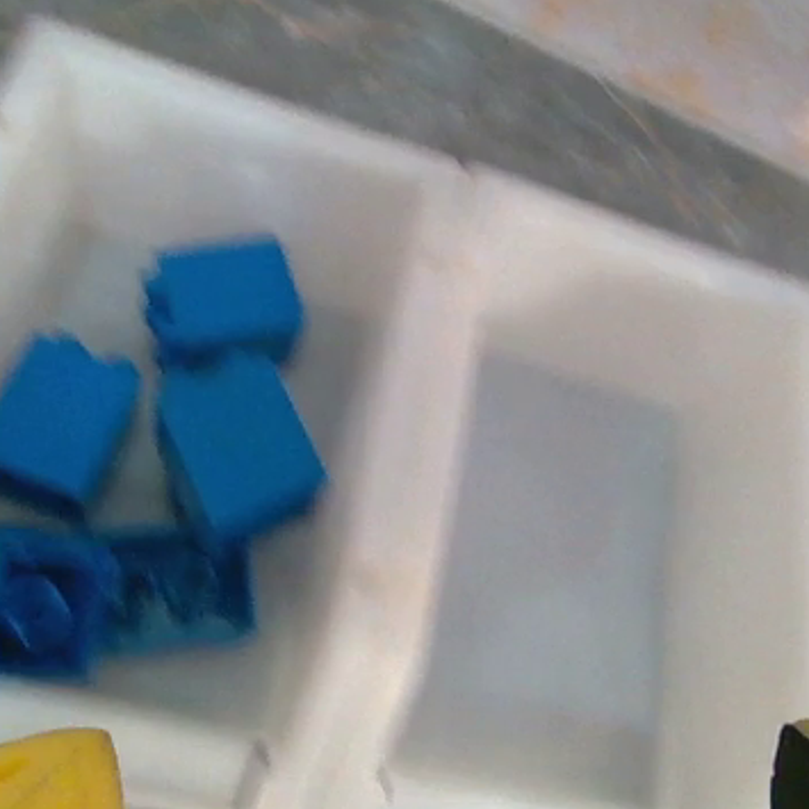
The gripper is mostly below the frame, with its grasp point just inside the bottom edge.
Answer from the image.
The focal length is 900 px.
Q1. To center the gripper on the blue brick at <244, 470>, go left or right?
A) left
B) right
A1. A) left

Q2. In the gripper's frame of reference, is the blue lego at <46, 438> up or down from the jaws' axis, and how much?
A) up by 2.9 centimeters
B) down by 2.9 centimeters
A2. B) down by 2.9 centimeters

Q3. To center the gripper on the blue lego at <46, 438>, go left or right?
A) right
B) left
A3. B) left

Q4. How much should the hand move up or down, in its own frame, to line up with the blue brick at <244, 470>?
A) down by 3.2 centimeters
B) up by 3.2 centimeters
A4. A) down by 3.2 centimeters

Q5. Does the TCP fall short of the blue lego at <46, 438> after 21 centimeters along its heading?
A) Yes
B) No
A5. B) No

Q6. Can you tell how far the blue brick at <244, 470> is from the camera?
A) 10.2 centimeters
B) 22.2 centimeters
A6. B) 22.2 centimeters

